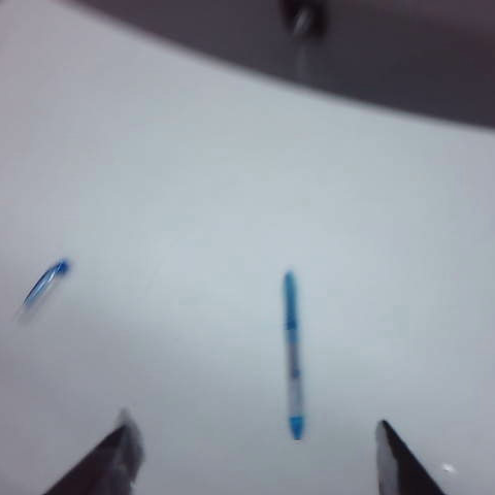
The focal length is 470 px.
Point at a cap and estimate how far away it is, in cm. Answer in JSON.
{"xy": [45, 285], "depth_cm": 43.5}
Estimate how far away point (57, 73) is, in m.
0.501
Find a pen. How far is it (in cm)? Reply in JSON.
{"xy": [291, 357], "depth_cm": 38.8}
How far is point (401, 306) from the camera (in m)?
0.387
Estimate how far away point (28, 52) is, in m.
0.513
